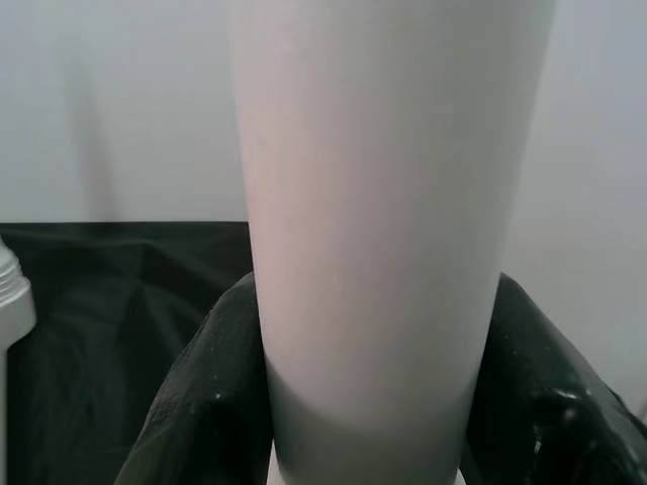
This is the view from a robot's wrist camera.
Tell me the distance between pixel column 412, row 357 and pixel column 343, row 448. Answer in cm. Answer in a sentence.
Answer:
Pixel column 412, row 357 and pixel column 343, row 448 sit about 1.9 centimeters from each other.
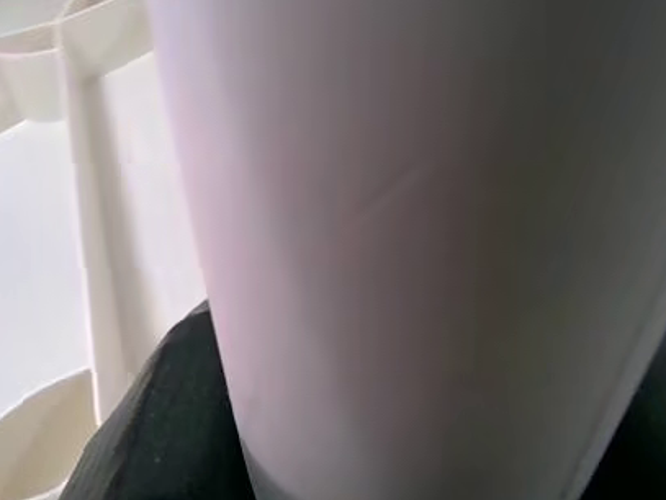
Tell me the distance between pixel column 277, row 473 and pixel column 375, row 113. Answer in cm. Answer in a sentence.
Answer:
Pixel column 277, row 473 and pixel column 375, row 113 sit about 3.4 centimeters from each other.
